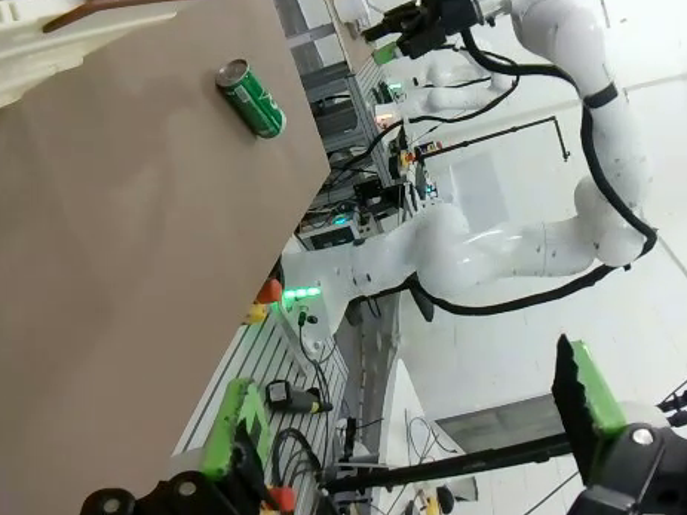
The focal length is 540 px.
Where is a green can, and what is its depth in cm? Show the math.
Pixel: (251, 100)
Edge pixels: (236, 112), (266, 90)
Size in the image = √((266 - 236)² + (112 - 90)²) = 37 px
Actual size ≈ 5.4 cm
Depth = focal length × actual size / size in the image = 540 × 5.4 / 37 = 78.8 cm
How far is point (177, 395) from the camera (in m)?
0.478
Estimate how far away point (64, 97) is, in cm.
40.6
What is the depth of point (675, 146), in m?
4.243
